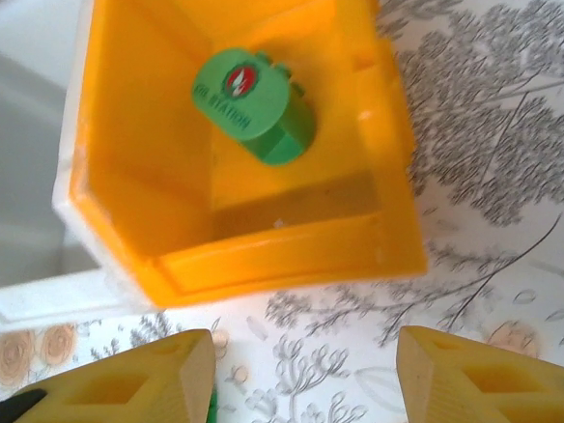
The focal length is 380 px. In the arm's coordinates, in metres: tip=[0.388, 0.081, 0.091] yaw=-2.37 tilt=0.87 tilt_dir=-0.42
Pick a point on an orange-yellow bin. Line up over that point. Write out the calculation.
Orange-yellow bin: at (145, 182)
Where the gripper would land: (378, 341)
Error right in the image ~ -0.089 m
Error up in the image ~ 0.071 m
Image right, in the arm's axes = (cos(yaw), sin(yaw)) = (cos(-2.37), sin(-2.37)) = (-0.717, -0.697)
Image up, in the arm's axes = (-sin(yaw), cos(yaw)) = (0.697, -0.717)
Move = error right * image right + error up * image up = -0.089 * (-0.717, -0.697) + 0.071 * (0.697, -0.717) = (0.113, 0.011) m
Target = tip + move = (0.388, 0.081) + (0.113, 0.011) = (0.501, 0.092) m
Distance to move = sqrt(0.113**2 + 0.011**2) = 0.114 m
Already lined up (within 0.02 m)? 0.114 >= 0.02, so no
